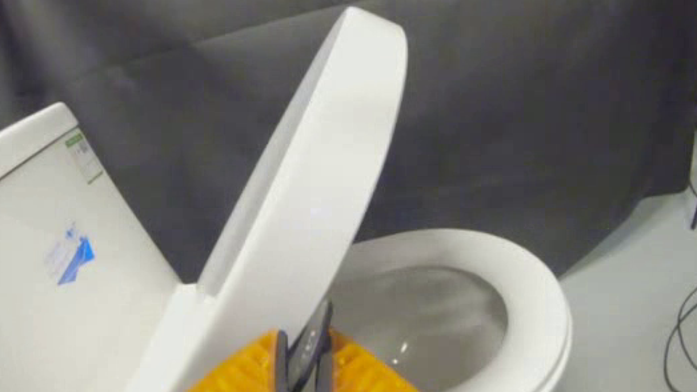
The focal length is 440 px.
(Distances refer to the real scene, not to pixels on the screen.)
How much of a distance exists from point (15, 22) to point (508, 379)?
93.8cm

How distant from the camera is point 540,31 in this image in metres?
0.617

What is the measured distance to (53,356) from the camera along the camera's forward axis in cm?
32.0

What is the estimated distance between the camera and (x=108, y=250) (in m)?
0.461

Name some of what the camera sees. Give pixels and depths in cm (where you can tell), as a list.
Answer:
- pale floor [637,302]: 70.0 cm
- tank [9,262]: 30.6 cm
- bowl [423,322]
- lid [309,168]: 13.2 cm
- seat [523,328]: 36.4 cm

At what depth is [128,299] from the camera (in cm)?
46.1

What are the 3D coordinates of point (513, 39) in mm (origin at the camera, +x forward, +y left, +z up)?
(628, -273, 282)

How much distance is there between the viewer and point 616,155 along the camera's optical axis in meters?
0.740

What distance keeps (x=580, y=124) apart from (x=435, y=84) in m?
0.287

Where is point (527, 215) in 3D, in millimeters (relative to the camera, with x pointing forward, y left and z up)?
(805, -350, -46)

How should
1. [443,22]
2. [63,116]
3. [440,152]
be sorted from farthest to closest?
[440,152] → [443,22] → [63,116]

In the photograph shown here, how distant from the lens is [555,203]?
0.792 meters

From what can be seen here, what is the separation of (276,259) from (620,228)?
1023 millimetres

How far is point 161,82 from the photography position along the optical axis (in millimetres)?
678

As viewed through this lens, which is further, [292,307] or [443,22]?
[443,22]

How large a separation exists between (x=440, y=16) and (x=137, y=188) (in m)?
0.665

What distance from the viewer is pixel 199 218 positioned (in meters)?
0.832

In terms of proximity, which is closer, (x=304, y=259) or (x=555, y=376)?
(x=304, y=259)
